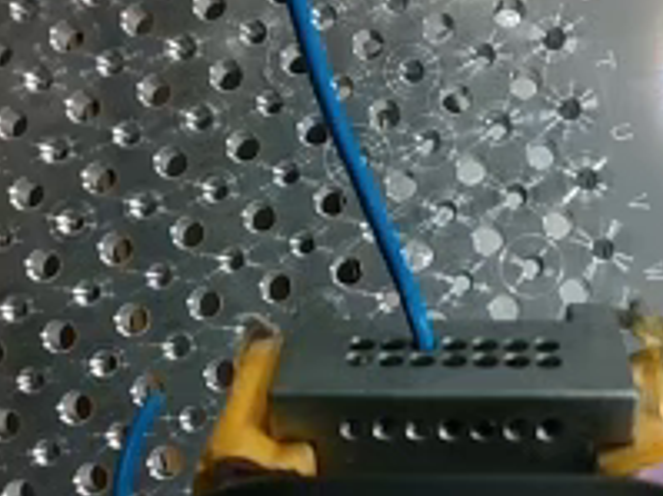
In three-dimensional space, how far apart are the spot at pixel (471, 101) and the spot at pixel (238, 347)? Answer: roughly 0.094 metres
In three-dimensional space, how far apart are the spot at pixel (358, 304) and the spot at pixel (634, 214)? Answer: roughly 0.081 metres
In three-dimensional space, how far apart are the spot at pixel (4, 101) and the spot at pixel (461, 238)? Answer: roughly 0.131 metres
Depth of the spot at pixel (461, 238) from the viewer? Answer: roughly 0.274 metres
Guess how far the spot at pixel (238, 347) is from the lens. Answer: roughly 0.278 metres
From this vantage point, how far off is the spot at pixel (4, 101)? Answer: roughly 0.291 metres
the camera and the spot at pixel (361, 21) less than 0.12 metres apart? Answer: no
